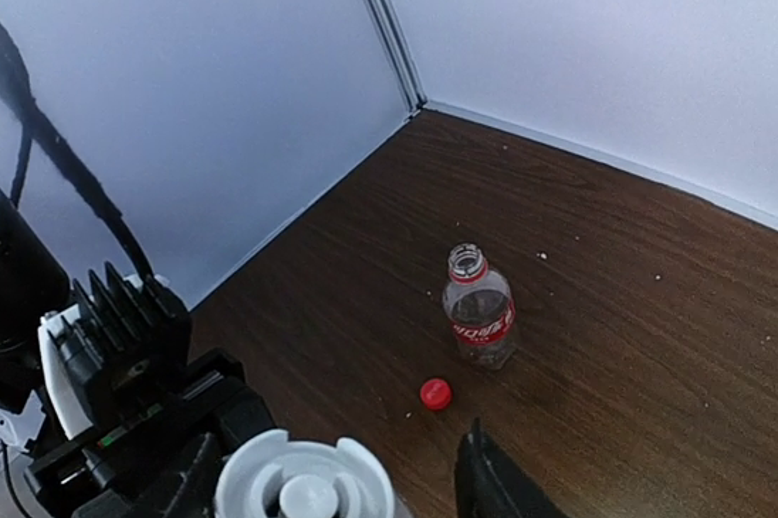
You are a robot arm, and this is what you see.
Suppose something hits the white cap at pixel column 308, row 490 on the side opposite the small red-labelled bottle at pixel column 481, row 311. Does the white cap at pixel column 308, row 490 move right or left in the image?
Right.
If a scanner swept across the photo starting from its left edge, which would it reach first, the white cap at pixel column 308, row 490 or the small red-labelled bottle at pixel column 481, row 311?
The white cap.
